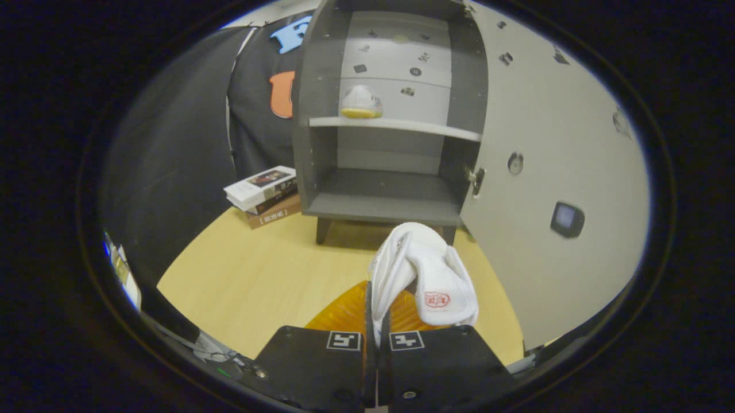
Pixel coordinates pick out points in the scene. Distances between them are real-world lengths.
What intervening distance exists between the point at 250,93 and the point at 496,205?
96.5 centimetres

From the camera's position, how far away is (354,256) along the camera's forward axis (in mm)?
424

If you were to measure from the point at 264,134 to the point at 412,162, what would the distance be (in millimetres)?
621

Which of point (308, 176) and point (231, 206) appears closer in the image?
point (308, 176)

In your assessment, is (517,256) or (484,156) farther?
(484,156)

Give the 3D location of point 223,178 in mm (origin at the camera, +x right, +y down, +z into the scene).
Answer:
(-711, -194, 675)

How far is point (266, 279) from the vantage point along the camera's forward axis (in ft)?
1.09

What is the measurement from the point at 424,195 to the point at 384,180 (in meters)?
0.13

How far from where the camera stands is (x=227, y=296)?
0.868 feet

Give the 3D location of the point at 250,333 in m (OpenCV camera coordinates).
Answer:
(-0.210, 0.236, 0.204)

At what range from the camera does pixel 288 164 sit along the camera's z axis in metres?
0.72

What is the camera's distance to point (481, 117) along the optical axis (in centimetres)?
28.8

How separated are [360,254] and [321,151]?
29.2cm

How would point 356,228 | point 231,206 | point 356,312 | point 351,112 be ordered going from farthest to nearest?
point 231,206, point 356,228, point 351,112, point 356,312

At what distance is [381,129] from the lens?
51.6cm

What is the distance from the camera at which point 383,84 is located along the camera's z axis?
1.410 ft

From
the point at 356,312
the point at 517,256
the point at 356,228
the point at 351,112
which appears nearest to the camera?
the point at 356,312

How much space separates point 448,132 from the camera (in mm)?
285

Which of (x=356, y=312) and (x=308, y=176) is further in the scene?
(x=308, y=176)

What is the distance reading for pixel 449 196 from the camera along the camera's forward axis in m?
0.45

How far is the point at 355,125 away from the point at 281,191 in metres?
0.36

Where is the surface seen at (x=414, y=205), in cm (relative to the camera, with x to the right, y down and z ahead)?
(9.1, -2.1, 39.9)

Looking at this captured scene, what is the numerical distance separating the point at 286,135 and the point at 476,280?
0.84 m
